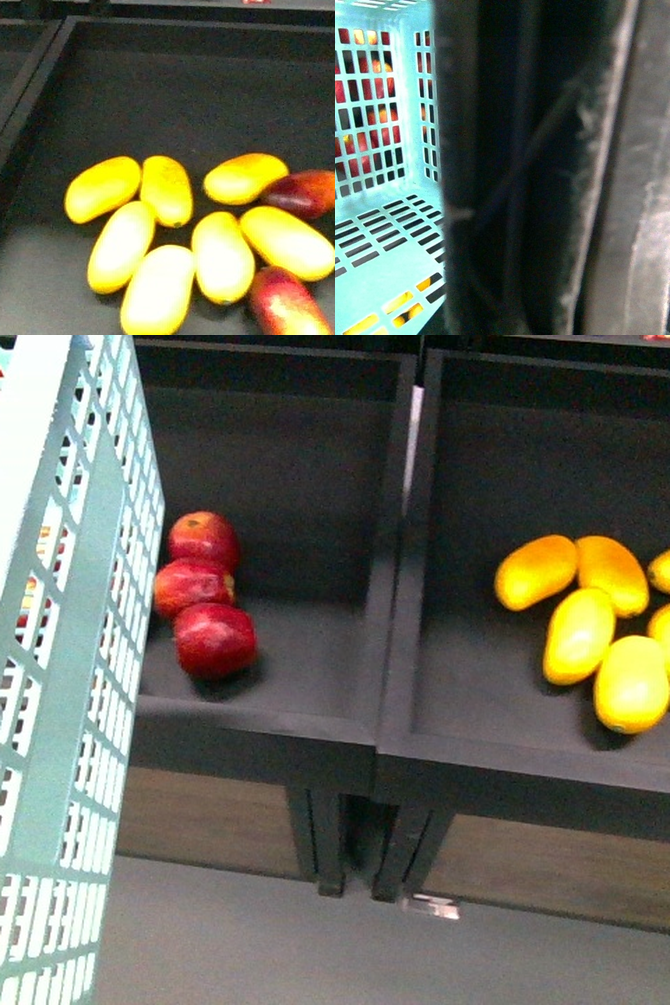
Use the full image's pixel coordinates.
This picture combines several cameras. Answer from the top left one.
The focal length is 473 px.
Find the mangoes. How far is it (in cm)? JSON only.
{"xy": [156, 294], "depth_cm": 48.4}
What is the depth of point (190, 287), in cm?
51.1
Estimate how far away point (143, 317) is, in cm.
46.5
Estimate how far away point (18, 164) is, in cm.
68.0
